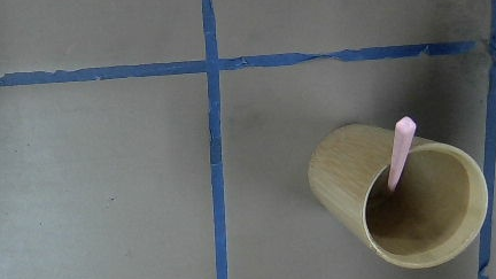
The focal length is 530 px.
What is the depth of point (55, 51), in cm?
44.1
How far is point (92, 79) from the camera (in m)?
0.446
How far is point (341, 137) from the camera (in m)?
0.427
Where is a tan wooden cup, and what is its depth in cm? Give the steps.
Pixel: (420, 225)
Edge pixels: (307, 175), (483, 221)
Size in the image = √((483 - 307)² + (221 - 175)²) = 182 px
True size ≈ 14.1 cm
Depth = focal length · true size / size in the image = 530 · 14.1 / 182 = 41.1 cm
